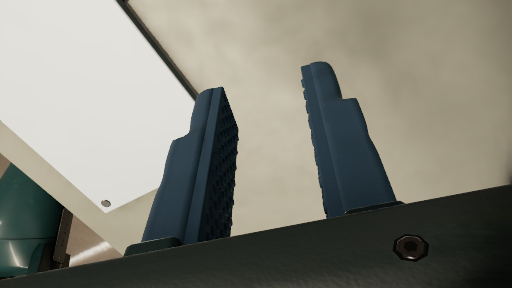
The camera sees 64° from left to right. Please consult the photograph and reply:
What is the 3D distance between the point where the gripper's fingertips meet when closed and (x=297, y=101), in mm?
102

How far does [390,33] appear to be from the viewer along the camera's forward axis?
0.226m

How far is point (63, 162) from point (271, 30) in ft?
0.522

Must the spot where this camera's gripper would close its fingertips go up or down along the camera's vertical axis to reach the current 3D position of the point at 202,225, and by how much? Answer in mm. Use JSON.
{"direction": "down", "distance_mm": 35}

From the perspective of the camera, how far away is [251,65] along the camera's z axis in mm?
237

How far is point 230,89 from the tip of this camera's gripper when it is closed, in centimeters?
9.8

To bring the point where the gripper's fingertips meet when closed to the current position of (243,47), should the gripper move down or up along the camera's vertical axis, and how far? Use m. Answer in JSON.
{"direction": "up", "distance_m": 0.038}

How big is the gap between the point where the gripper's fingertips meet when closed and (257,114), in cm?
10.5

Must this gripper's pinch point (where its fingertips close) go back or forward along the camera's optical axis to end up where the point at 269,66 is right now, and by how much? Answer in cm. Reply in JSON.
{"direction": "forward", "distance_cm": 8.6}

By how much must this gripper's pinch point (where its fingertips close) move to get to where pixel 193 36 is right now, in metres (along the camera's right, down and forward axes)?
(-0.039, -0.043, 0.076)

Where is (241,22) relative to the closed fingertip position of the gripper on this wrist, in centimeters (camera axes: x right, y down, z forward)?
(-1.2, -4.9, 7.1)

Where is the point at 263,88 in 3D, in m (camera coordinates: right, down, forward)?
(0.004, -0.033, 0.246)

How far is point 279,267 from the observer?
6.1 cm

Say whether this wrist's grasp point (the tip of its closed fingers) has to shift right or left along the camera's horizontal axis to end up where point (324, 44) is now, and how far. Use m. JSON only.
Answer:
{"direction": "right", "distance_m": 0.034}

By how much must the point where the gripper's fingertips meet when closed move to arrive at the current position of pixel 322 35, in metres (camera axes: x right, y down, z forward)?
(0.032, -0.043, 0.075)

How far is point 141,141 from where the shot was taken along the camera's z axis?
0.850 feet

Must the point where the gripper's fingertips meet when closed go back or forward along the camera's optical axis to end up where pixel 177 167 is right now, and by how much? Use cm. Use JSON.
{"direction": "back", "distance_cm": 3.9}

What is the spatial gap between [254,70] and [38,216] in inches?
18.44

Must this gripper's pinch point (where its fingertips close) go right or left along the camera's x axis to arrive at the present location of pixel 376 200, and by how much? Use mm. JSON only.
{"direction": "right", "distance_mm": 20}

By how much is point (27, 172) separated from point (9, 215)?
33.7 centimetres
